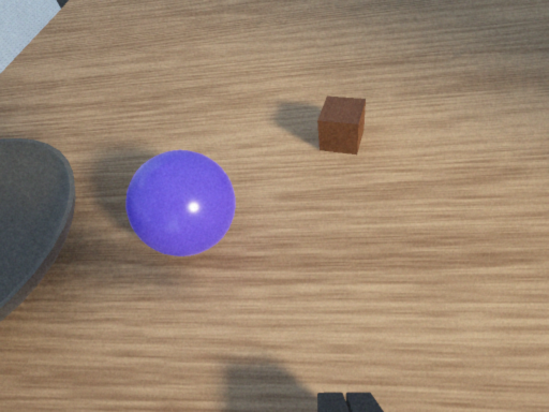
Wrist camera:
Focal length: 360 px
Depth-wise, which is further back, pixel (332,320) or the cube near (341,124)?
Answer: cube near (341,124)
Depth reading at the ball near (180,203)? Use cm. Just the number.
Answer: 17.5
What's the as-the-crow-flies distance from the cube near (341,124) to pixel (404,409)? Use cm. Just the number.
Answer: 16.0
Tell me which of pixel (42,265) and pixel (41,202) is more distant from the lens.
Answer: pixel (41,202)
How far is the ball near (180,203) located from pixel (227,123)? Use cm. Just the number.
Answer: 13.3
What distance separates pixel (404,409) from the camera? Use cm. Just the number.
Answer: 15.3
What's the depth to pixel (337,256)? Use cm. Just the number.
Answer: 20.2
